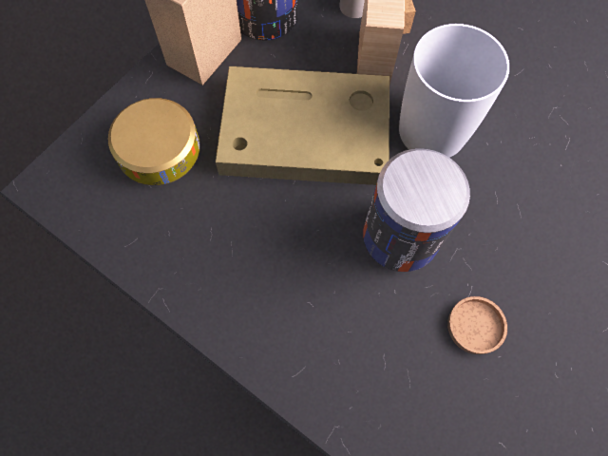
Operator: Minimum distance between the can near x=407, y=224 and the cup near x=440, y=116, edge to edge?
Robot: Around 4.9cm
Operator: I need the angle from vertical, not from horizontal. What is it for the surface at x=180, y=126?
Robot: Around 90°
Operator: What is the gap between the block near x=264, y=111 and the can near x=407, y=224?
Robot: Around 2.0cm
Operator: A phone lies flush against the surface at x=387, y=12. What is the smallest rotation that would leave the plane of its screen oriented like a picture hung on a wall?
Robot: Around 90°
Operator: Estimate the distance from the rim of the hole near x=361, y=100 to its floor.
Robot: Around 0.5cm
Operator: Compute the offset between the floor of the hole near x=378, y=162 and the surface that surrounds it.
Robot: Around 1.0cm
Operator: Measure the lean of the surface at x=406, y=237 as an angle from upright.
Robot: Around 0°
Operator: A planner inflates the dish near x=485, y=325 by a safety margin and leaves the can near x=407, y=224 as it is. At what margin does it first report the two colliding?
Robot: Around 4.5cm
